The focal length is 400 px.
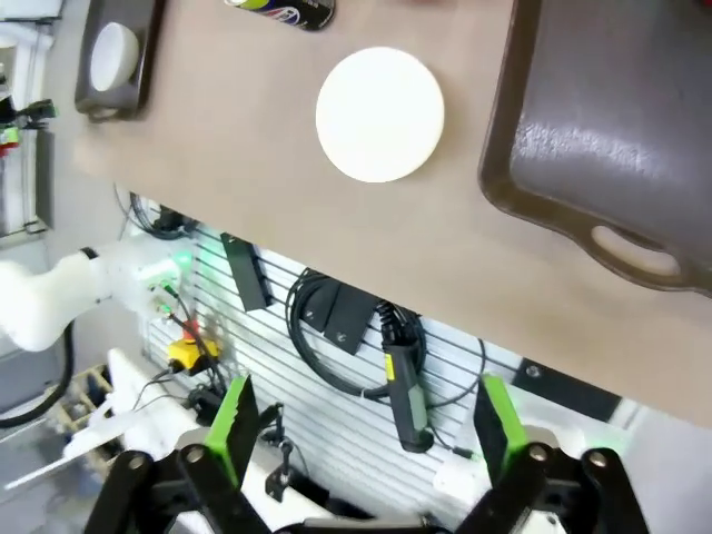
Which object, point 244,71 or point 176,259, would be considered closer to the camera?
point 244,71

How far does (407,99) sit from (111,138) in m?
0.58

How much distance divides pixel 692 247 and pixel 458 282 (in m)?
0.21

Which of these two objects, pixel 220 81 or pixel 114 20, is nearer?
pixel 220 81

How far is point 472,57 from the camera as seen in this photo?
0.30 m

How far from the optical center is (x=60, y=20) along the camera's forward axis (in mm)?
2026

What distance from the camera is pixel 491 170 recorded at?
302 millimetres

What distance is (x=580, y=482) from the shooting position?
0.275 ft

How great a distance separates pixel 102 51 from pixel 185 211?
0.31 meters

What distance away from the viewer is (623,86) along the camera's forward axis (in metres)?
0.24

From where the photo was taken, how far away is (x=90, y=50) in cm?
57.5

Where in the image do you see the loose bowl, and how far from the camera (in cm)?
(381, 114), 30.3 cm

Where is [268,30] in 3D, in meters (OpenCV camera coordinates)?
(-0.100, -0.277, 0.390)

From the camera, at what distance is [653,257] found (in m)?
0.27

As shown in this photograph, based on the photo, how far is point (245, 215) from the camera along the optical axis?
0.47m

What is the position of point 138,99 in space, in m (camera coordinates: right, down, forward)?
(-0.326, -0.262, 0.501)

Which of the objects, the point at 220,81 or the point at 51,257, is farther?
the point at 51,257

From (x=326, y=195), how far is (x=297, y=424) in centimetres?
50.4
